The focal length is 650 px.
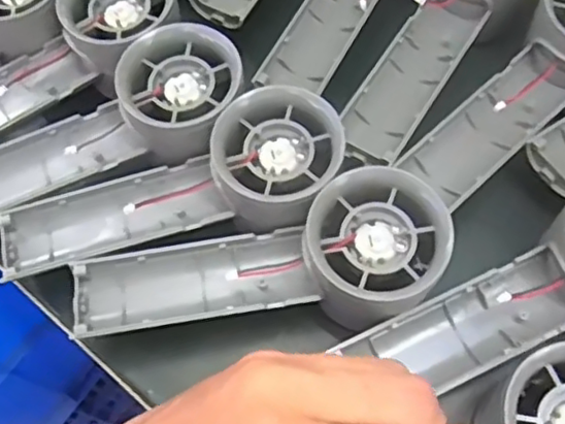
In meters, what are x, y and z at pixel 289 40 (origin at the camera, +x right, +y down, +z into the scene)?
(0.003, -0.090, 0.338)

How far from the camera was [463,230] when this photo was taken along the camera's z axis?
358 mm

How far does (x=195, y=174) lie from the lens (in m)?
0.308

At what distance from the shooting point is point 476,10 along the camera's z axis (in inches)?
13.04

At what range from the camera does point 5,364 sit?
55.2 centimetres

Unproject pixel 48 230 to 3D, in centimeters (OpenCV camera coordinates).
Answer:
(-10.8, 0.8, 30.3)

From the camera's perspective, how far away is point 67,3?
0.322m

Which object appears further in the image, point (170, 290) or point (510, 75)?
point (510, 75)

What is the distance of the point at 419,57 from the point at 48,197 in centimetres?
19.6

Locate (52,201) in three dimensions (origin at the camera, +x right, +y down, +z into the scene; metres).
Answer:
(-0.105, -0.005, 0.299)

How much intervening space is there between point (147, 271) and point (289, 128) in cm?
9.0

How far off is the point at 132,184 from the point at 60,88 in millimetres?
72

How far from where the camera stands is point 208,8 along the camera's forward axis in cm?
35.1

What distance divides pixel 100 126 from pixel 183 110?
4.9 centimetres

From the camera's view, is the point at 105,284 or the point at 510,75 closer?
the point at 105,284

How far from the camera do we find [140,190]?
30.6cm

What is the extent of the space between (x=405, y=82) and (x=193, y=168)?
0.118 meters

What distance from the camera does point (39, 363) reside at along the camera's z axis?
565 mm

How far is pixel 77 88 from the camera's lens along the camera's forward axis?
0.325 metres
